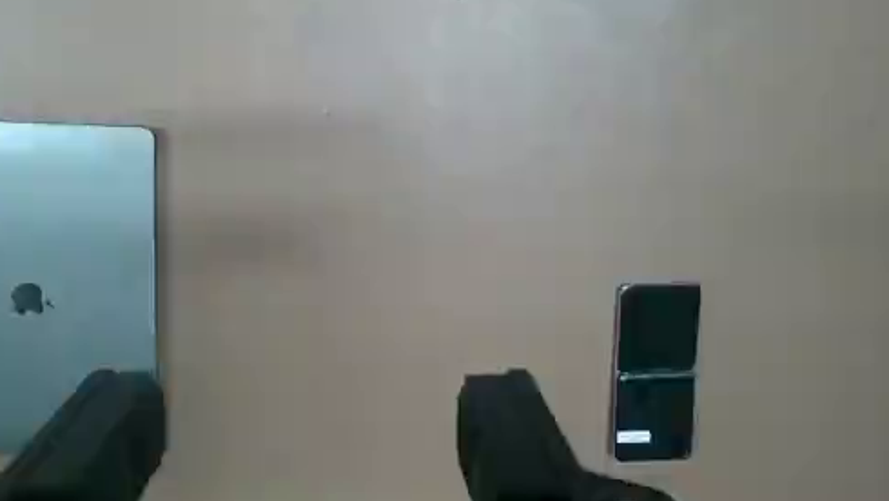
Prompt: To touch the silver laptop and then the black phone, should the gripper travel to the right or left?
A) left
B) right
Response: B) right

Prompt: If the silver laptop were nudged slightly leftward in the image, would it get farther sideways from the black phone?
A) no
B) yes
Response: B) yes

